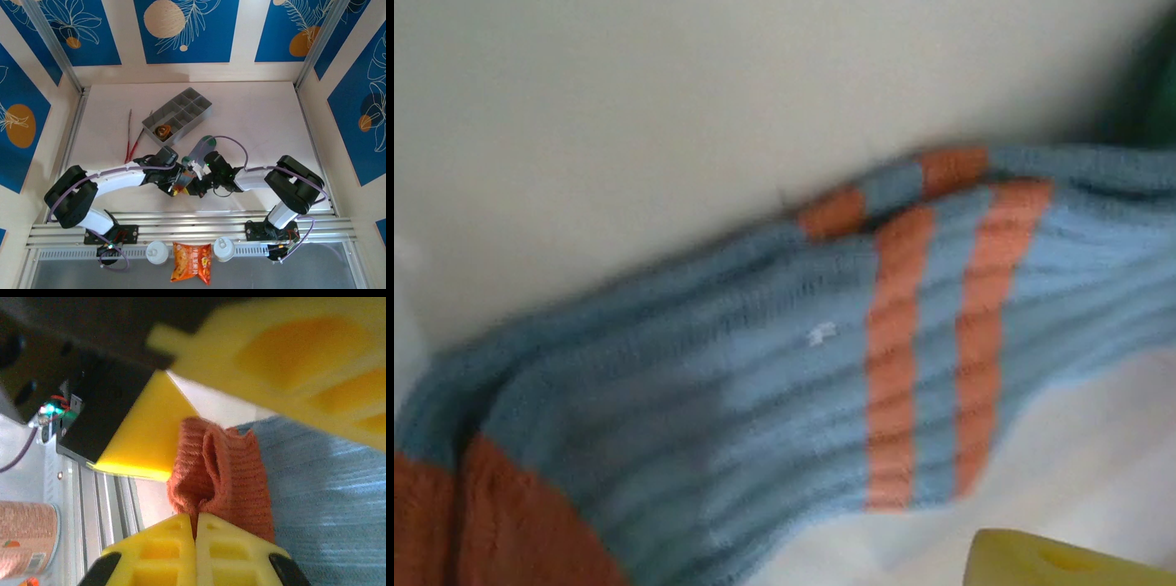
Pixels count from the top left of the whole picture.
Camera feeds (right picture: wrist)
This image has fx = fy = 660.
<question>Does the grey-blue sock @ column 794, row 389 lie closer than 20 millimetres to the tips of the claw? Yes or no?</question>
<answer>No.</answer>
